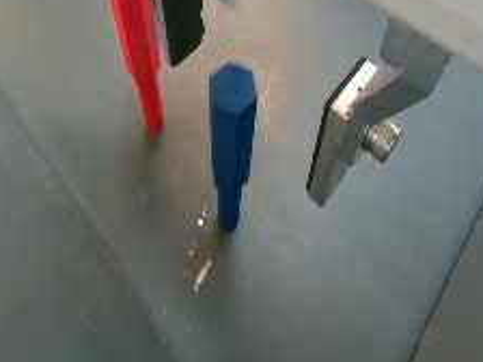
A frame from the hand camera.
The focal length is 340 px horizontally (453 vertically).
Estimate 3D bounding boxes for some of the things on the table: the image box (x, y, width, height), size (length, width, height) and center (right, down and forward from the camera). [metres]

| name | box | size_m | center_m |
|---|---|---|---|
| blue hexagonal peg | [209, 62, 48, 169] | [0.020, 0.020, 0.101] | [-0.006, -0.005, 0.189] |

